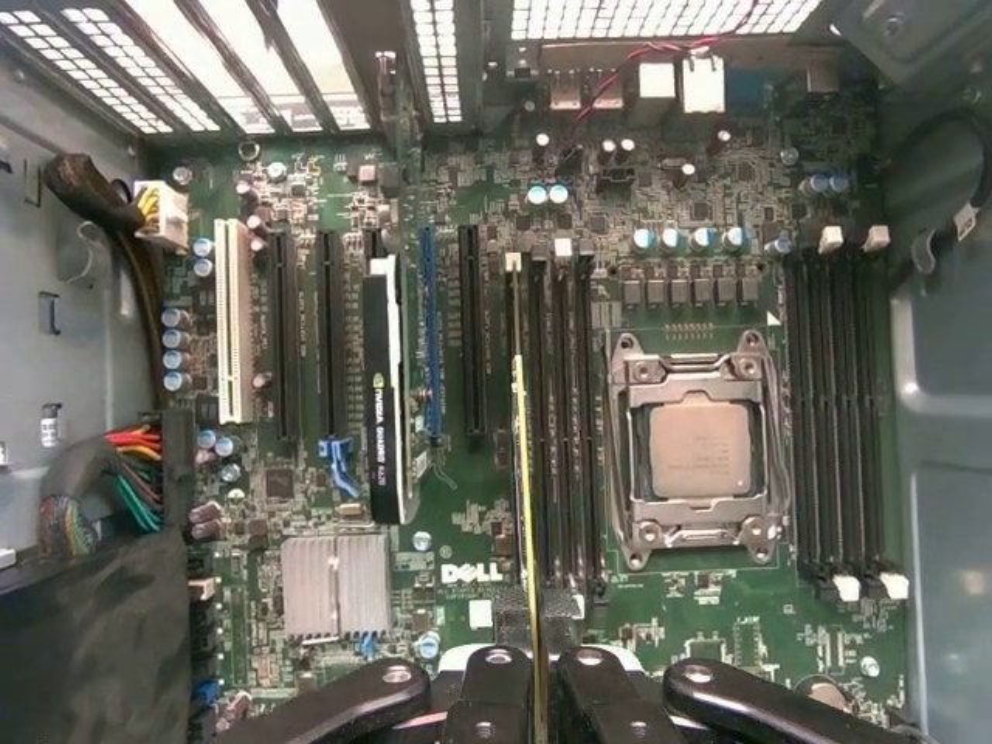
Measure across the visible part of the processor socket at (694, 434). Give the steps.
True size: about 8.3 cm
Opposite edges: (690, 356), (702, 546)
Apparent size = sqrt((702 - 690)^2 + (546 - 356)^2) = 190 px
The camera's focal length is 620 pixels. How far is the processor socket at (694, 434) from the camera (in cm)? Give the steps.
Depth = focal length * true size / apparent size = 620 * 8.3 / 190 = 27.1 cm
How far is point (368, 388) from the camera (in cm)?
20.1
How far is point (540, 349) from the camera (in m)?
0.27
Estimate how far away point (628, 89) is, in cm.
25.4
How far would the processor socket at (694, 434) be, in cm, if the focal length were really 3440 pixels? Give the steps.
Depth = focal length * true size / apparent size = 3440 * 8.3 / 190 = 150.3 cm
